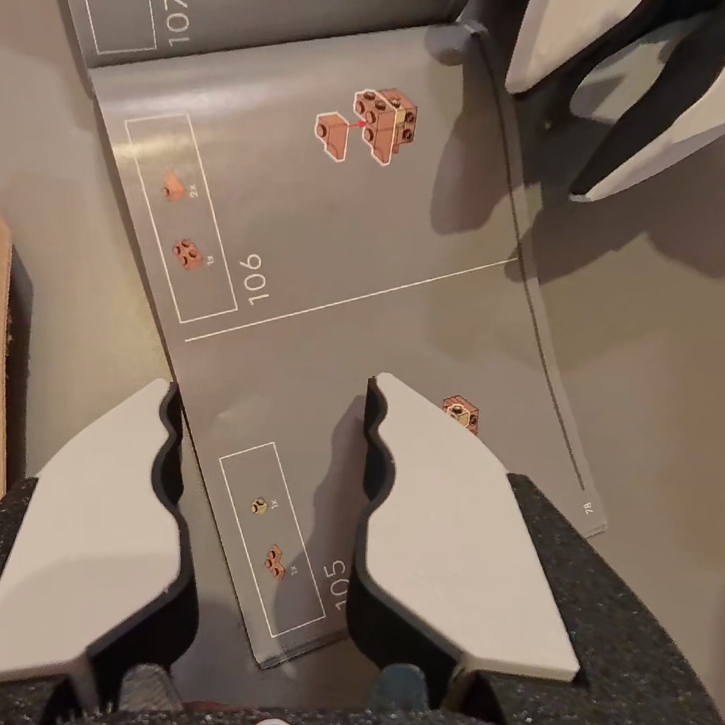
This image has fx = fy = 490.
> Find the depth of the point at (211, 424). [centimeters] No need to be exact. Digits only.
14
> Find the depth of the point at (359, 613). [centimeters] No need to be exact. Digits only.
7
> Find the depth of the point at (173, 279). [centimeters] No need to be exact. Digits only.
14
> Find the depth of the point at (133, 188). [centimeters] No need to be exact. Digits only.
14
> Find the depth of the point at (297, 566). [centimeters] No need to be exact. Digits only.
14
